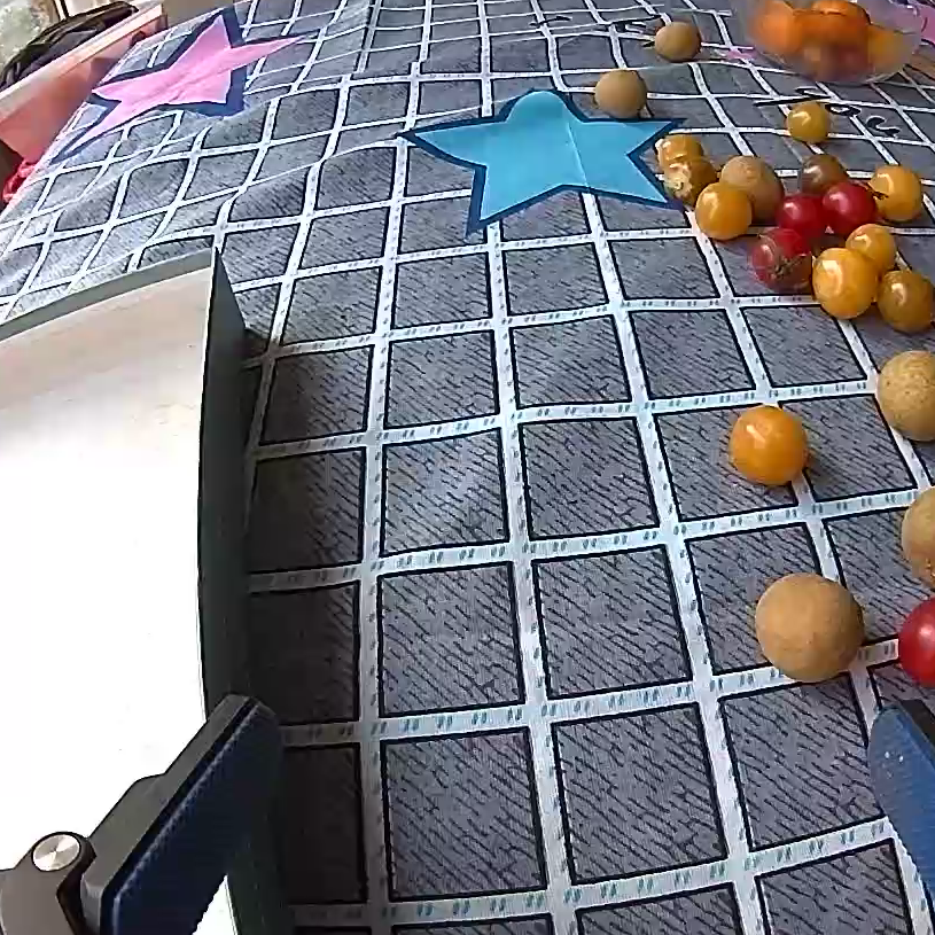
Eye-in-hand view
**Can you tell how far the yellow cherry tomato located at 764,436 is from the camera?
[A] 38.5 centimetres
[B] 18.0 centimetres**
B

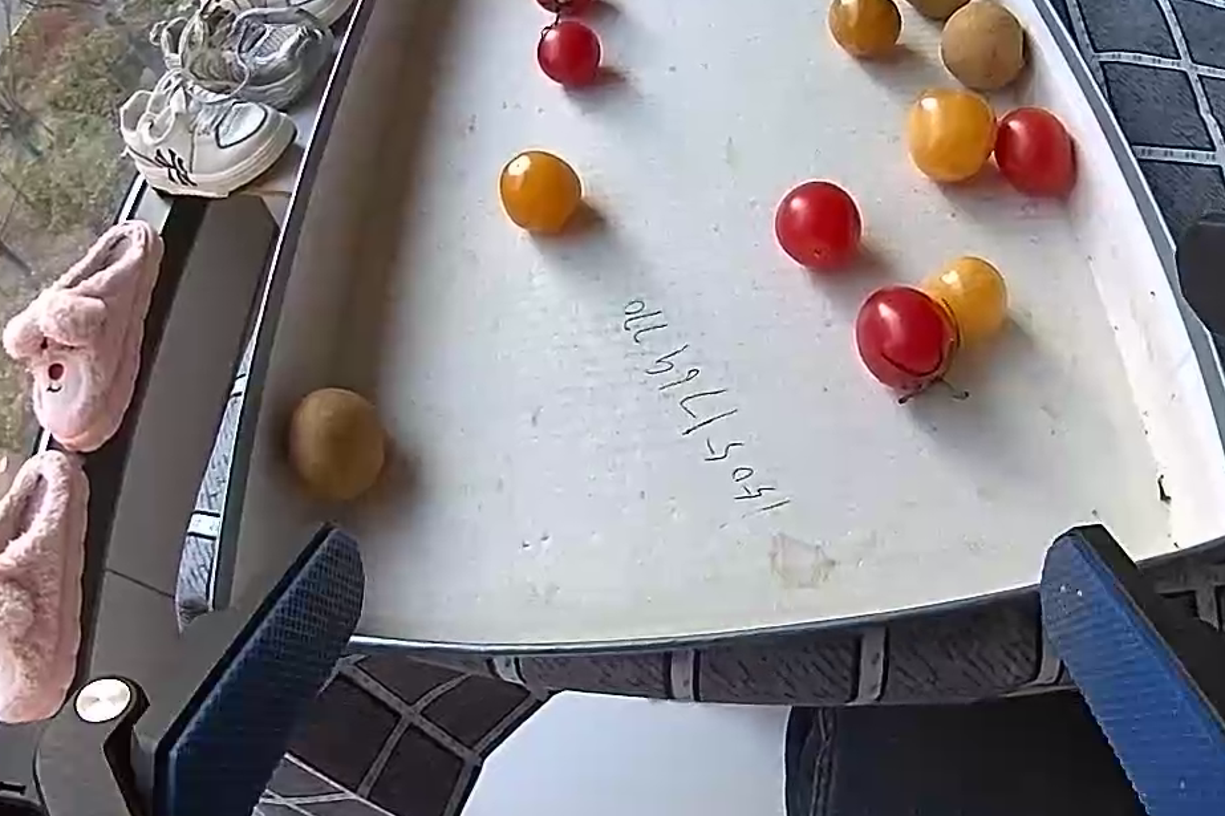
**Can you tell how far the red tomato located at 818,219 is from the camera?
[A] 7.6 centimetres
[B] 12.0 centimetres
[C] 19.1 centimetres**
C

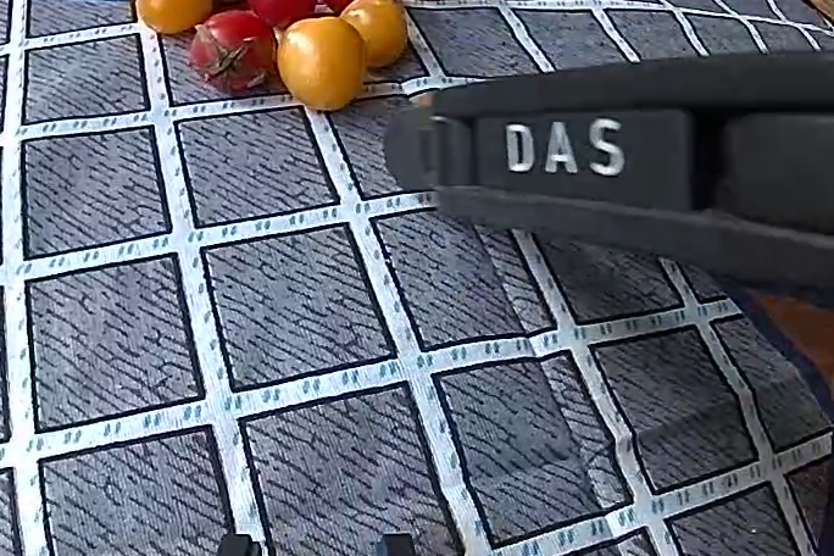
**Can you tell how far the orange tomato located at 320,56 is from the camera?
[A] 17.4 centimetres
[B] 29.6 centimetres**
A

